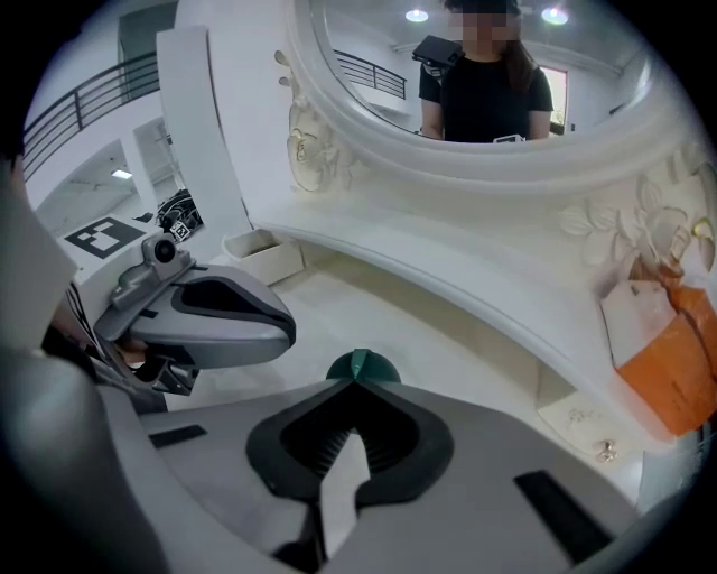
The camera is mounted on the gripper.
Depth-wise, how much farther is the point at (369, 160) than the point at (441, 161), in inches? approximately 2.3 inches
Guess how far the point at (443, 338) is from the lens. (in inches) approximately 7.3 inches
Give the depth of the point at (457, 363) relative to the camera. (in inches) approximately 6.3 inches
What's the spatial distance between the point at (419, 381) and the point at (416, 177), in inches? approximately 8.9 inches
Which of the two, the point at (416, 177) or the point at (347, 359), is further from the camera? the point at (416, 177)
